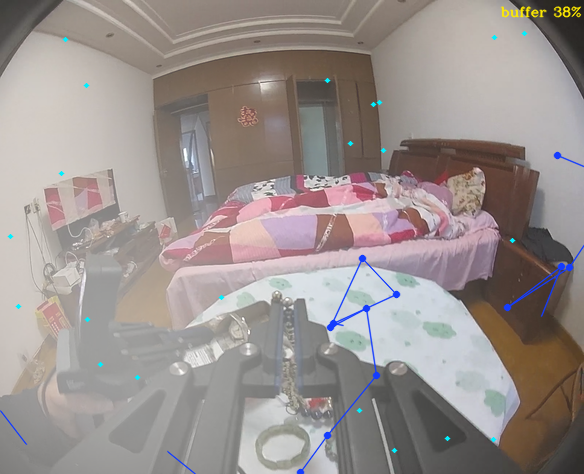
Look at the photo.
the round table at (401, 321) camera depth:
37 centimetres
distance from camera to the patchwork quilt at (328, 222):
105 centimetres
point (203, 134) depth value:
401 centimetres
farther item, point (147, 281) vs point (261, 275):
point (147, 281)
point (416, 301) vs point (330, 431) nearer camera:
point (330, 431)
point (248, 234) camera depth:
102 centimetres
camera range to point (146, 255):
205 centimetres
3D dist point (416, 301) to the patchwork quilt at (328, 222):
69 centimetres
